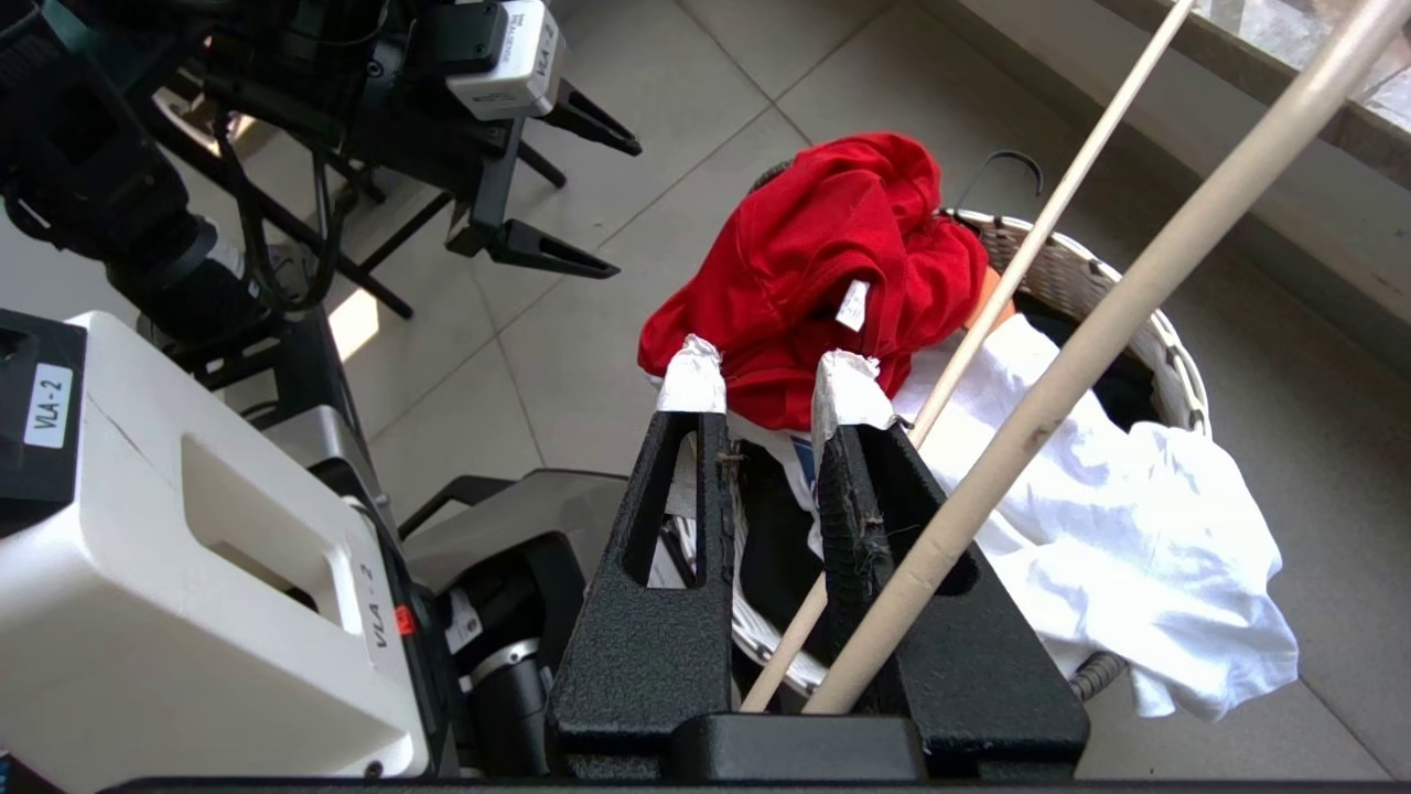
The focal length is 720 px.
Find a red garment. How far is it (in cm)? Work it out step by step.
Pixel: (835, 224)
Edge pixels: (734, 211), (906, 375)
Apparent size = √((906 − 734)² + (375 − 211)²) = 238 px
Physical size ≈ 16.4 cm
Depth = focal length × physical size / apparent size = 720 × 16.4 / 238 = 49.6 cm
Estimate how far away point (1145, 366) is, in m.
0.473
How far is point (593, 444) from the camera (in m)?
1.075
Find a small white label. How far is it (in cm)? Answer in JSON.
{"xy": [854, 301], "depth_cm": 42.0}
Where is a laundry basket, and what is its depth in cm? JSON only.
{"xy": [1070, 279], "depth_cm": 49.1}
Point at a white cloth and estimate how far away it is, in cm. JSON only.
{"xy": [1129, 549], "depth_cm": 37.7}
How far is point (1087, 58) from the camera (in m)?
0.729
